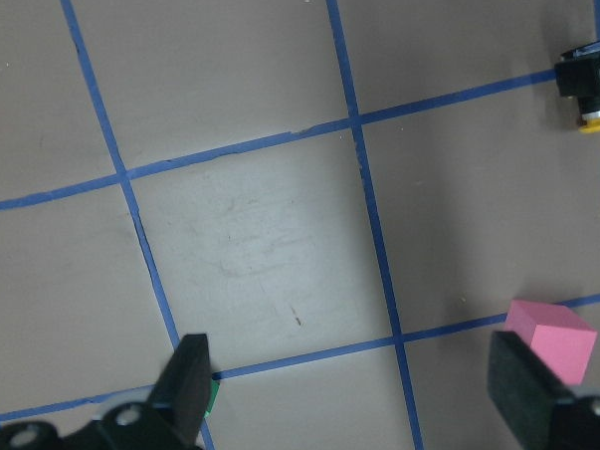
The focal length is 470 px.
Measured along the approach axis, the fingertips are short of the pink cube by 26.3 centimeters.
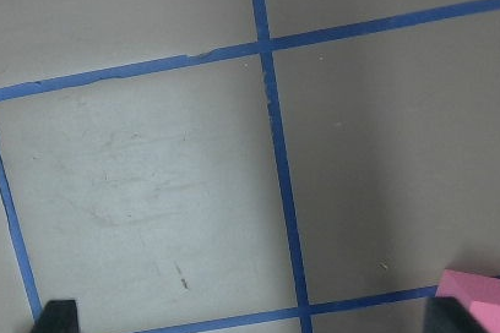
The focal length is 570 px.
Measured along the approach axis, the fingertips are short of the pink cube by 27.7 centimeters.
